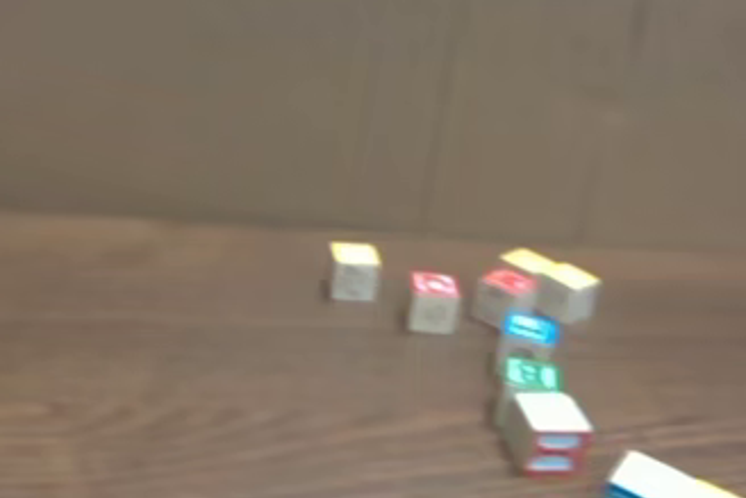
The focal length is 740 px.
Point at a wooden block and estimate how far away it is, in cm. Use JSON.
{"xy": [355, 255], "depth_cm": 50.1}
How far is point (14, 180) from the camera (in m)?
0.58
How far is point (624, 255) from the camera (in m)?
0.64
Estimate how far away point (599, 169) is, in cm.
62.3
